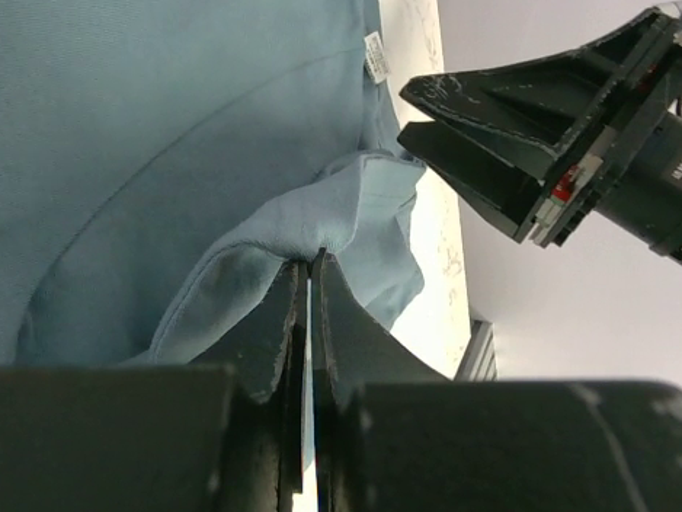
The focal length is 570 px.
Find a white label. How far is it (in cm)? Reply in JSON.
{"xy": [375, 63], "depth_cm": 29.9}
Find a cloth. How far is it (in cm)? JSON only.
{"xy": [111, 104], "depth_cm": 17.0}
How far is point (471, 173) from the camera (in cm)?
30.0
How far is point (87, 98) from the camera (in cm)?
16.3
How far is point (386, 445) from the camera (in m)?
0.032
